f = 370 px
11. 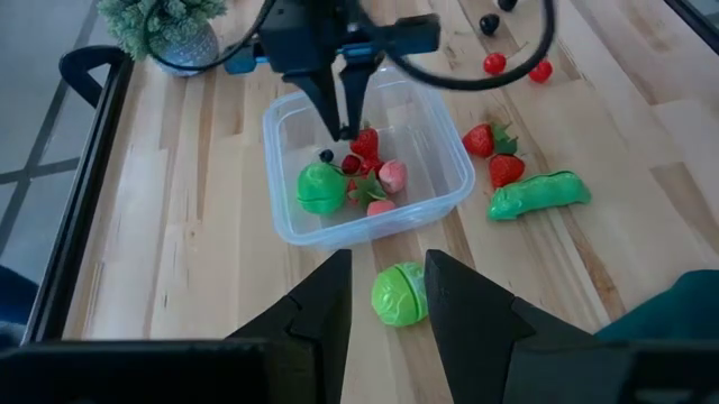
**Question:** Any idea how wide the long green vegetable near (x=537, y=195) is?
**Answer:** about 2.9 centimetres

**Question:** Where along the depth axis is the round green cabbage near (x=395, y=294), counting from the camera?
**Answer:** about 29.1 centimetres

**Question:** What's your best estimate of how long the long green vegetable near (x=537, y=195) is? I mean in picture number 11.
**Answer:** about 8.3 centimetres

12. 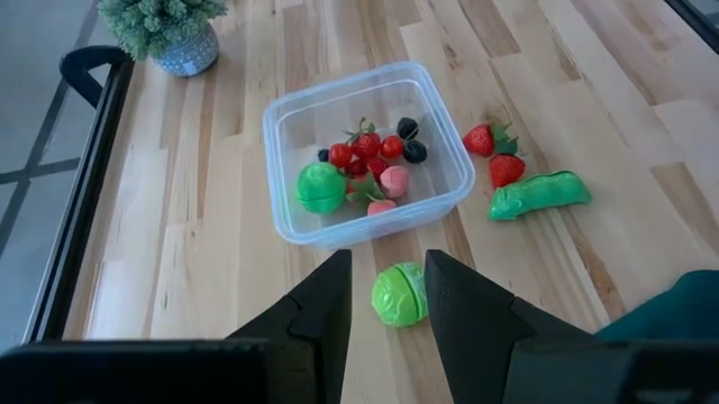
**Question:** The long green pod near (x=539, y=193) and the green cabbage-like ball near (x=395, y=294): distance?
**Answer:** about 15.9 centimetres

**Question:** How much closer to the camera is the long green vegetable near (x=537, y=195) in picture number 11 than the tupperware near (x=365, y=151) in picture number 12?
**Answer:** 5.4 centimetres

